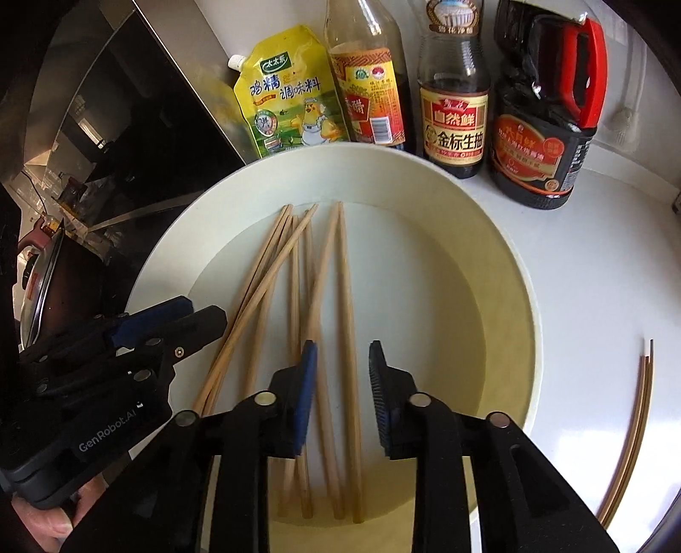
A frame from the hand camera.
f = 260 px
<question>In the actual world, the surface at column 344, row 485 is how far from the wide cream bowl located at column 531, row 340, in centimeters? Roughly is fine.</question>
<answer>13 centimeters</answer>
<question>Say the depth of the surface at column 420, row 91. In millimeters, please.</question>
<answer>167 millimeters</answer>
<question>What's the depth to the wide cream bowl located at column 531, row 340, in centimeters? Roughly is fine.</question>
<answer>9 centimeters</answer>
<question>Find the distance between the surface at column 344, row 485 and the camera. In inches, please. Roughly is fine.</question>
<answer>5 inches</answer>
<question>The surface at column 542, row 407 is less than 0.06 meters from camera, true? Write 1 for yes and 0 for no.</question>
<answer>0</answer>
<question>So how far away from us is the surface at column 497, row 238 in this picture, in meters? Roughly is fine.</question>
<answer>0.11 meters</answer>
